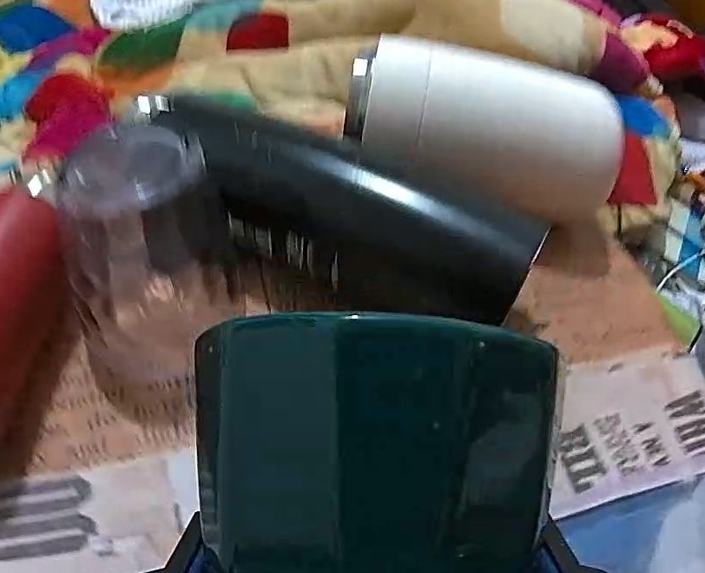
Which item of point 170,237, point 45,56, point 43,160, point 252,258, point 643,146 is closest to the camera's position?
point 170,237

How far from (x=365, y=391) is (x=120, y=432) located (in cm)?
15.1

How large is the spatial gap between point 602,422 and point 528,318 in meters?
0.06

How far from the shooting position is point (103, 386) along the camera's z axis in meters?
0.20

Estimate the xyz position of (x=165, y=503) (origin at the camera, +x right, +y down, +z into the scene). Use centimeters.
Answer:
(-6.8, 7.5, 17.1)

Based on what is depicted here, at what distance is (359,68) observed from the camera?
0.814 feet

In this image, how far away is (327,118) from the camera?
0.55m

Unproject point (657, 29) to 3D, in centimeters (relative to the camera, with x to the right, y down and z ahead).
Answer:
(58.7, -54.6, 85.3)

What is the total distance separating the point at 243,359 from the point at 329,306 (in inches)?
6.32

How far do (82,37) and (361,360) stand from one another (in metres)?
0.80

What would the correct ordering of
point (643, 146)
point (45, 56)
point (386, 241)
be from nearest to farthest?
point (386, 241)
point (643, 146)
point (45, 56)

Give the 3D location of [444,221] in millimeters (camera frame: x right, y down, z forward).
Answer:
(34, -24, 195)

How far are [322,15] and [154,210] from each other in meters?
0.58

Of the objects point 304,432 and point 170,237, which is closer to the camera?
point 304,432

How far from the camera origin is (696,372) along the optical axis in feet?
0.77

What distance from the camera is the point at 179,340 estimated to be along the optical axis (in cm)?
20.3

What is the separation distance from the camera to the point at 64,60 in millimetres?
602

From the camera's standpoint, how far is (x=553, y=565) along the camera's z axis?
0.268ft

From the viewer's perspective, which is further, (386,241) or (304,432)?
(386,241)

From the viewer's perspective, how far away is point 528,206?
267 mm

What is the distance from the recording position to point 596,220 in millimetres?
307

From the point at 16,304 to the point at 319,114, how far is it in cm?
43.3
